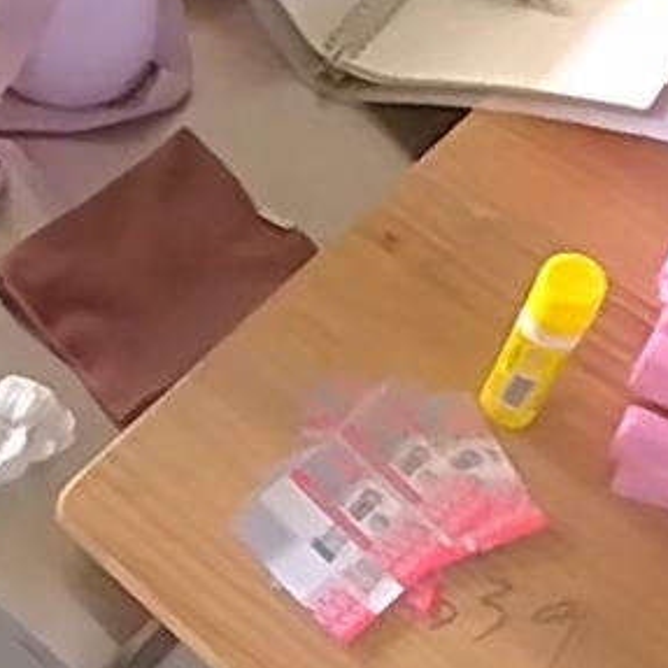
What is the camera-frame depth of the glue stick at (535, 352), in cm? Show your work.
Opposite edges: (587, 255), (501, 429)
Real size parallel to the image plane ≈ 9.5 cm
Apparent size = √((587 − 501)² + (429 − 255)²) = 194 px
Focal length ≈ 1490 px
Distance = focal length × real size / apparent size = 1490 × 9.5 / 194 = 73.0 cm
